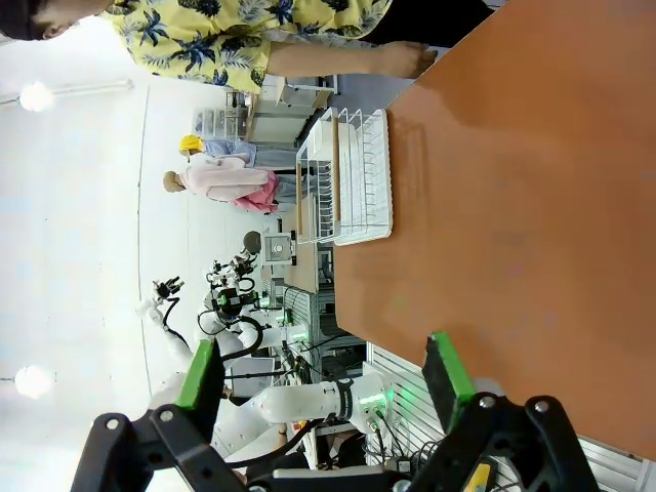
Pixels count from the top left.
**Need the closer of the spot at (368, 286) and the spot at (600, 130) to the camera.**
the spot at (600, 130)

**What's the distance from my viewpoint to the spot at (69, 447)?**
13.7 ft

**What depth does the camera see the spot at (367, 263) at?**
3.4 ft

**Distance from camera: which is greater, the spot at (80, 379) or the spot at (157, 121)?**
the spot at (157, 121)

**Depth to the spot at (287, 193), please.**
9.9 ft

**Please estimate how far the spot at (287, 193) lies from the spot at (367, 263).**
6.9 ft

